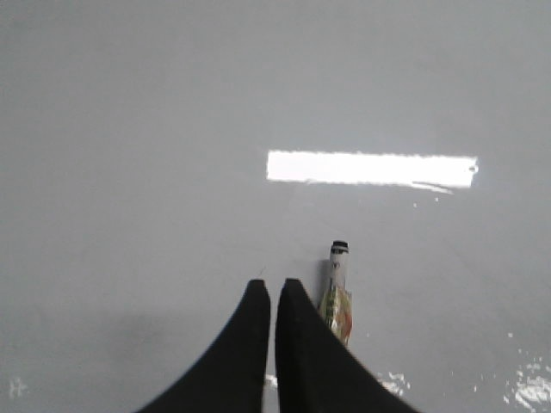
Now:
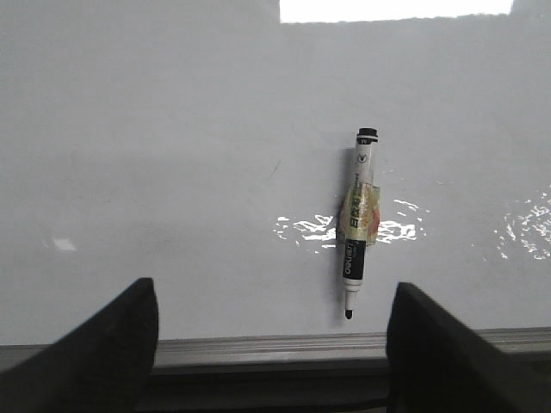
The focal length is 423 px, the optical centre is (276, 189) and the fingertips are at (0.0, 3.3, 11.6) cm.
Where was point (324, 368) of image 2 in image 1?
out of view
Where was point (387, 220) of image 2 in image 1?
[359, 325]
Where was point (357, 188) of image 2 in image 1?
[331, 290]
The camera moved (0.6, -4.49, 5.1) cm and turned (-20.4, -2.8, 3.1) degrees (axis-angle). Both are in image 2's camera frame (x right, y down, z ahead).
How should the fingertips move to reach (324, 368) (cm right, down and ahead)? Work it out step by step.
Same point in image 1: out of view, so can't triangulate
Depth by eye ≈ 32.0 cm
Right of the camera = (x − centre x) × depth ÷ focal length = (324 − 276) × 32.0 ÷ 423 = 3.6 cm
Down from the camera = (y − centre y) × depth ÷ focal length = (368 − 189) × 32.0 ÷ 423 = 13.5 cm
Offset = (right, down, depth) − fingertips = (3.6, 13.5, 32.0) − (0.0, 3.3, 11.6) = (3.6, 10.2, 20.4) cm
Between the fingers? no
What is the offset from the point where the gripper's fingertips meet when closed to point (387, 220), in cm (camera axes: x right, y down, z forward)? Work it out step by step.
Same point in image 1: (359, 325)
Lens distortion: small
With the camera's turn undone = (359, 325) rotated by (20.4, 2.8, -3.1) degrees = (380, 166)
Shift in y = 166 − 220 = -54 px
Pixels from centre = 166 − 189 = -23 px
Depth = (focal length × move down − pixels from centre × move ahead) ÷ shift = (423 × (-4.49) − (-23) × 5.1) ÷ (-54) = (-1899.27 − (-117.3)) ÷ (-54) = -1781.97 ÷ (-54) = 33.0 cm
Right of the camera = (x − centre x) × depth ÷ focal length = (387 − 276) × 33.0 ÷ 423 = 8.7 cm
Down from the camera = (y − centre y) × depth ÷ focal length = (220 − 189) × 33.0 ÷ 423 = 2.4 cm
Offset = (right, down, depth) − fingertips = (8.7, 2.4, 33.0) − (0.0, 3.3, 11.6) = (8.7, -0.9, 21.4) cm
Between the fingers? no
